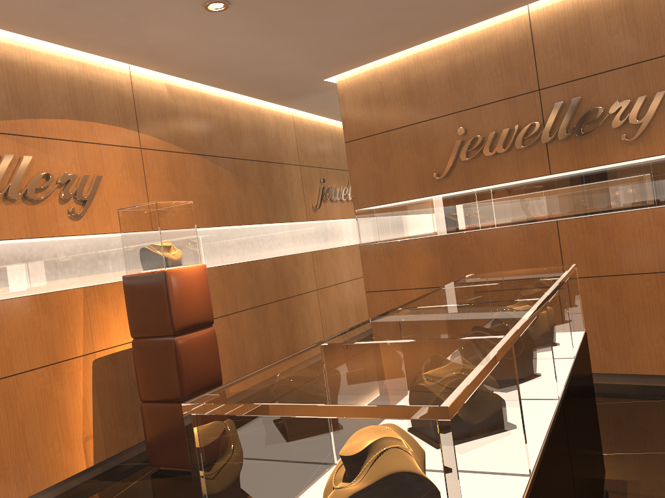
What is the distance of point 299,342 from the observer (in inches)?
279

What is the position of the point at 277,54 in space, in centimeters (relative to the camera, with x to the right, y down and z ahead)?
(-50, -179, 528)

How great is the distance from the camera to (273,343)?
660 centimetres

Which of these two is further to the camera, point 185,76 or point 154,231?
point 185,76

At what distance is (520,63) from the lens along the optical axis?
5.09m

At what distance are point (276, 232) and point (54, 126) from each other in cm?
303

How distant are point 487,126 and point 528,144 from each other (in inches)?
17.9

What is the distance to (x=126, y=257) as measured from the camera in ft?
14.3

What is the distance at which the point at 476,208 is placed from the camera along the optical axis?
5477mm

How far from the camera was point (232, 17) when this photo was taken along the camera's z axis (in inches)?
171

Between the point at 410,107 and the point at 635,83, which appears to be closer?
the point at 635,83

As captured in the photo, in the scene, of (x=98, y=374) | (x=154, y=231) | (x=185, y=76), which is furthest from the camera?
(x=185, y=76)

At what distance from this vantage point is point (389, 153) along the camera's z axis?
6.01 meters

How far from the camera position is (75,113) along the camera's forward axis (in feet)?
15.0

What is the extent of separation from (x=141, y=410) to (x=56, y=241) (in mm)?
1419

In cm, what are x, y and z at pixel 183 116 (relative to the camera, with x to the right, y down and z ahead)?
(-148, -131, 570)

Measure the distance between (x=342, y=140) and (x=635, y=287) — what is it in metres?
5.16

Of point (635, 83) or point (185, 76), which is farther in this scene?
point (185, 76)

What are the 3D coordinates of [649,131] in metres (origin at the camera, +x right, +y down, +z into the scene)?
(2.49, -0.93, 4.53)

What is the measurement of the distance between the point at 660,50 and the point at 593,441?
3194 mm

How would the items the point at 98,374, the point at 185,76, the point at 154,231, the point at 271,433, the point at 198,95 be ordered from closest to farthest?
the point at 271,433 → the point at 154,231 → the point at 98,374 → the point at 185,76 → the point at 198,95

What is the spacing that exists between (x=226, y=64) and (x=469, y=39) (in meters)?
2.27

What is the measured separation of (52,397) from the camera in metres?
4.12
